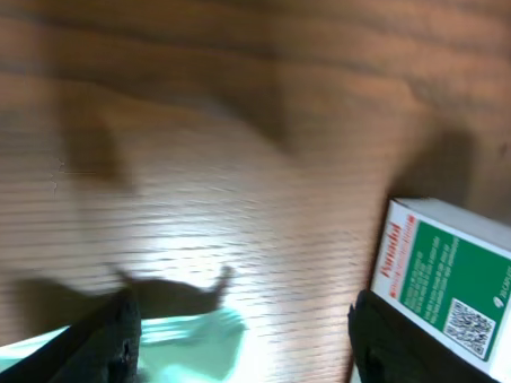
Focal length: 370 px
fingertips → the box at (x=469, y=276): 0.078 m
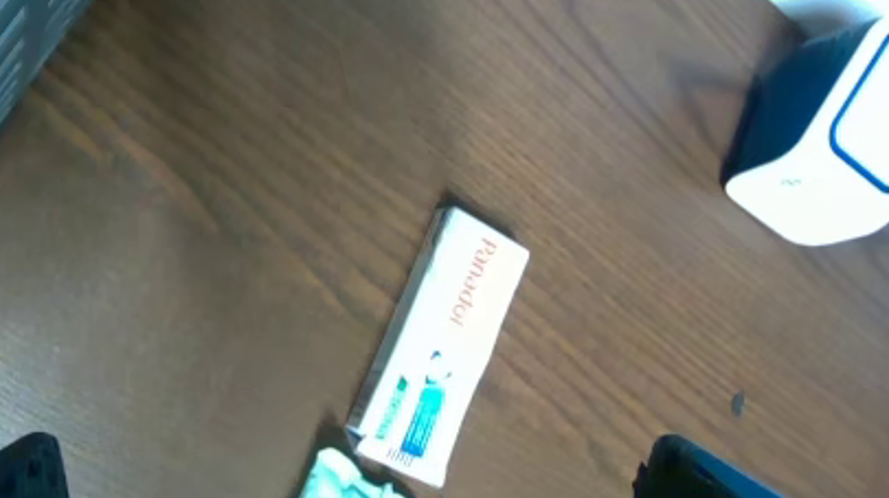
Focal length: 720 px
fingertips → the package at (x=444, y=327): 0.262 m
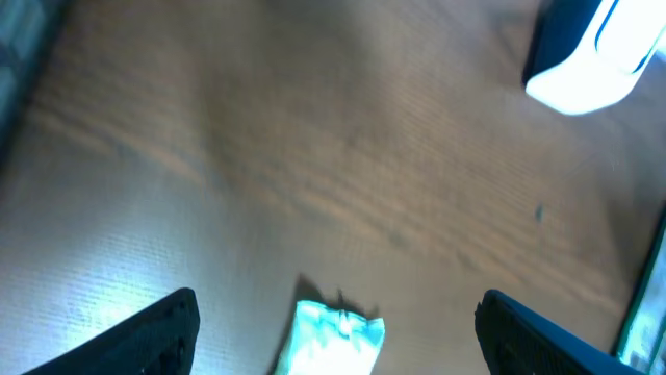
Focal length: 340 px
fingertips → the pale green packet at (x=336, y=339): 0.185 m
